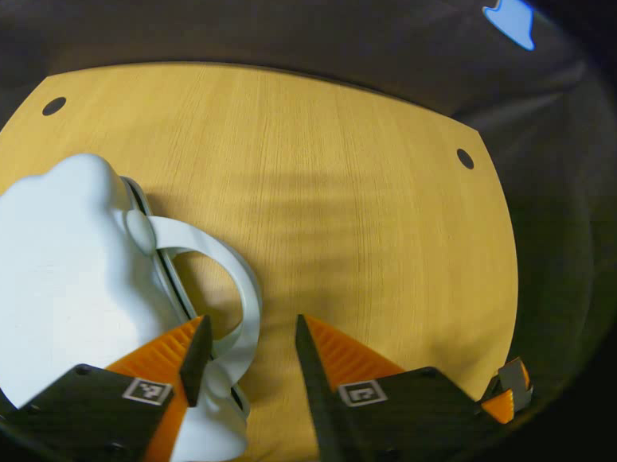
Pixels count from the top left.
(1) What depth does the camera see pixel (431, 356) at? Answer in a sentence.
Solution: The range from the camera to pixel (431, 356) is 31.7 cm.
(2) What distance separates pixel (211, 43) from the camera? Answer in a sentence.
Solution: By my estimate, pixel (211, 43) is 29.0 cm from the camera.
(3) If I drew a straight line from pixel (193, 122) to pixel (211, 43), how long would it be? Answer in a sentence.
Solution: The actual distance between pixel (193, 122) and pixel (211, 43) is close to 17.7 cm.
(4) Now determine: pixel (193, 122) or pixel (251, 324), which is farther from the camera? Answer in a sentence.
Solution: Of pixel (193, 122) and pixel (251, 324), the one sitting further away is pixel (193, 122).
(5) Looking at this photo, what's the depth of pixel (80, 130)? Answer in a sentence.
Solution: Pixel (80, 130) sits 24.7 cm from the camera.
